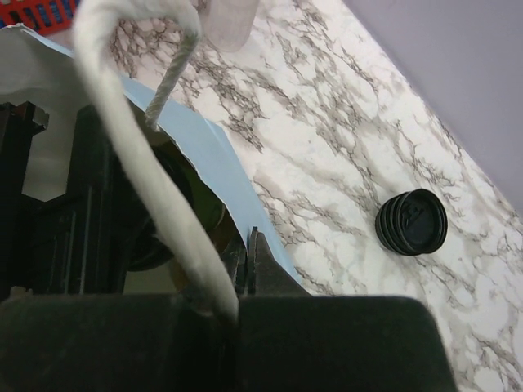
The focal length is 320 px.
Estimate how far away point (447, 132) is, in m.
0.584
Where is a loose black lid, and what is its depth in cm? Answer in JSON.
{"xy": [410, 222], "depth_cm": 45.6}
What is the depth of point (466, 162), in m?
0.578
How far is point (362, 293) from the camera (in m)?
0.457
